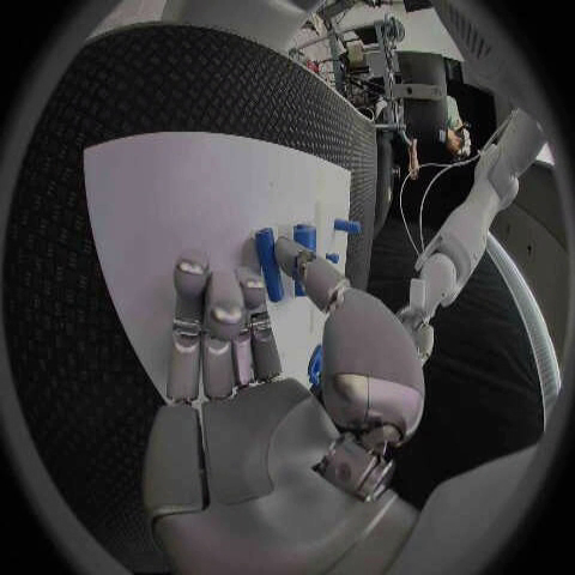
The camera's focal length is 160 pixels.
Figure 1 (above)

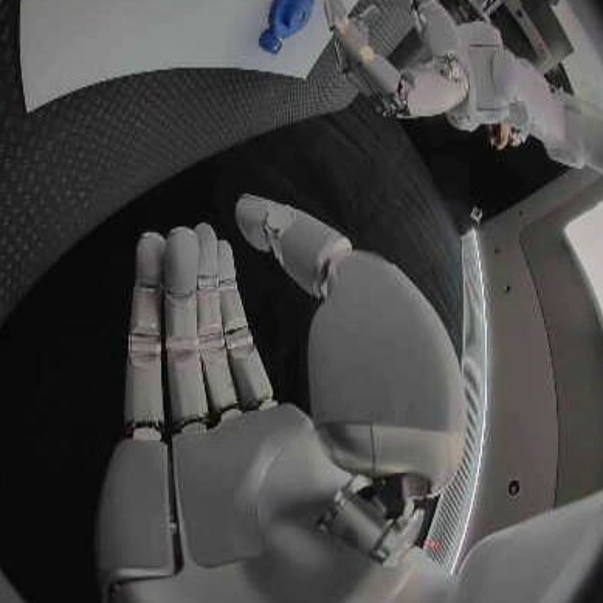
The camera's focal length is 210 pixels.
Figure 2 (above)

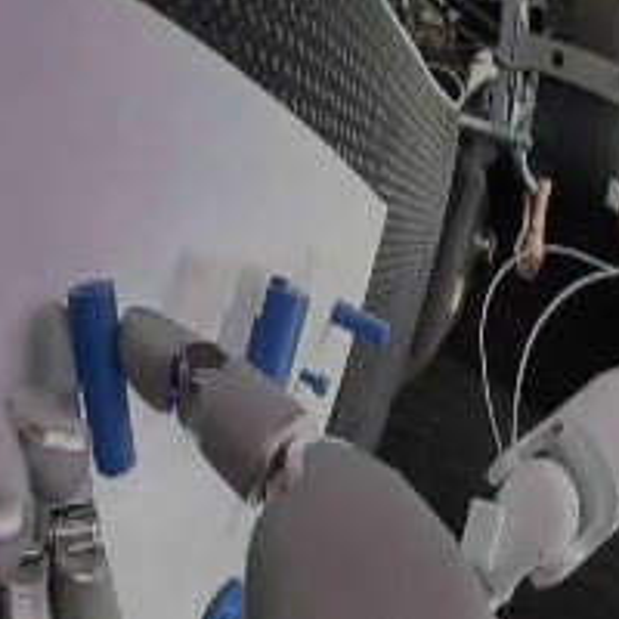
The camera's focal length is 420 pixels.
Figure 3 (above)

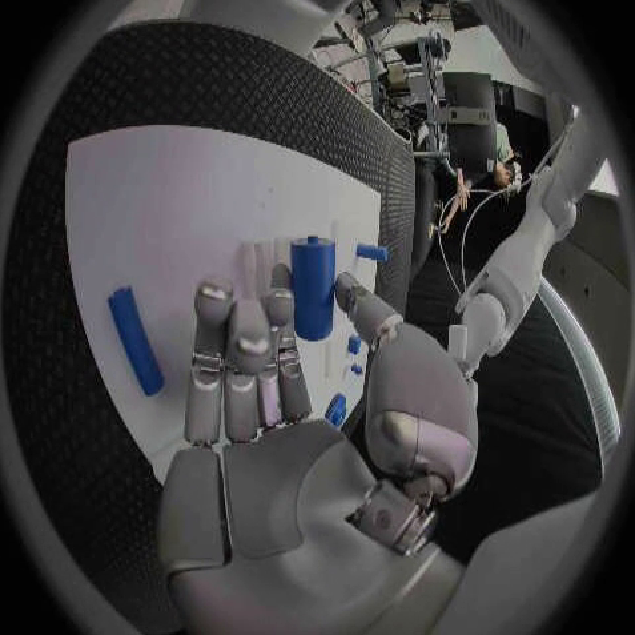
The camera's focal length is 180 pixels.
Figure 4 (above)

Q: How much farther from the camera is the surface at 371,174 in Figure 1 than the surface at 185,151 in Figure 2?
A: 252 mm
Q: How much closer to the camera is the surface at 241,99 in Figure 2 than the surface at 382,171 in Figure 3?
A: 165 mm
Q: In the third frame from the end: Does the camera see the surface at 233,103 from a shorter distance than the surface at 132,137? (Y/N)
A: N
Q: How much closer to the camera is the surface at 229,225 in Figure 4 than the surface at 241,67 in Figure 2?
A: 59 mm
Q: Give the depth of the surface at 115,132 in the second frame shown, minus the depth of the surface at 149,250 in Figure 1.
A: 33 mm
